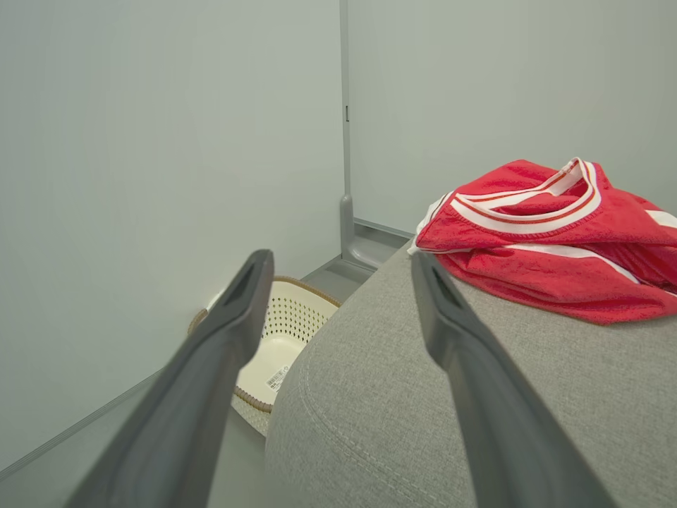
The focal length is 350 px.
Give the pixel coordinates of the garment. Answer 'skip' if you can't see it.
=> column 572, row 243
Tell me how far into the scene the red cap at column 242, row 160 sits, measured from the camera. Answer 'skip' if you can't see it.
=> skip
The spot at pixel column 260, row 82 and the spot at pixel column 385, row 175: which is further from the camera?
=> Looks like the spot at pixel column 385, row 175.
